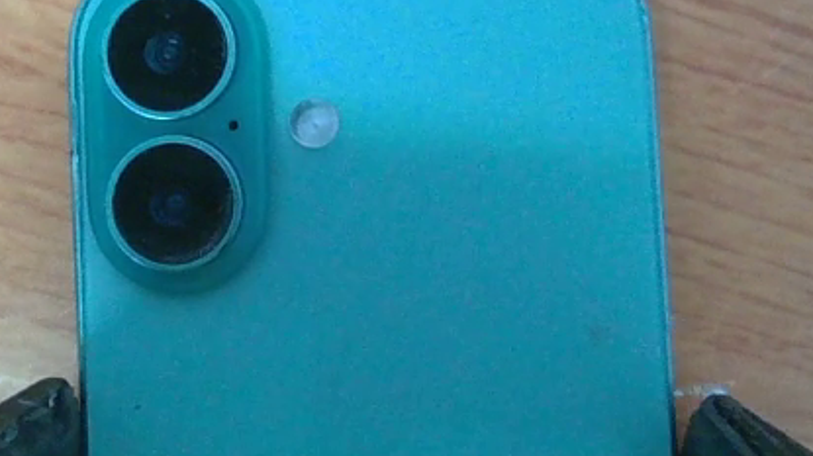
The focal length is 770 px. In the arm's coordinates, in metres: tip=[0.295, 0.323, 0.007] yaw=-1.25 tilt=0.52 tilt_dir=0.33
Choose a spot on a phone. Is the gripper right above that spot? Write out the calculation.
Phone: at (375, 319)
Going straight down, the gripper lands at: (389, 421)
Offset right in the image ≈ -0.002 m
Offset up in the image ≈ 0.014 m
Image right, in the arm's axes = (cos(yaw), sin(yaw)) = (cos(-1.25), sin(-1.25)) = (0.315, -0.949)
Image up, in the arm's axes = (-sin(yaw), cos(yaw)) = (0.949, 0.315)
Move = offset right × image right + offset up × image up = -0.002 × (0.315, -0.949) + 0.014 × (0.949, 0.315) = (0.013, 0.006) m
Goal = tip + move = (0.295, 0.323) + (0.013, 0.006) = (0.308, 0.329) m
Length of the move = √(0.013² + 0.006²) = 0.014 m
Lined up (within 0.02 m)? 0.014 < 0.02, so yes
